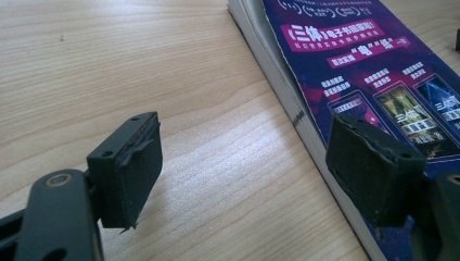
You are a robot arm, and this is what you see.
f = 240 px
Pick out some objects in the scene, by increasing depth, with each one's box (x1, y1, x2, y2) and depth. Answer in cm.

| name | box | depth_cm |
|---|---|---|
| small black object | [0, 112, 163, 261] | 6.6 |
| small black object | [327, 114, 460, 260] | 8.2 |
| purple book | [263, 0, 460, 260] | 19.4 |

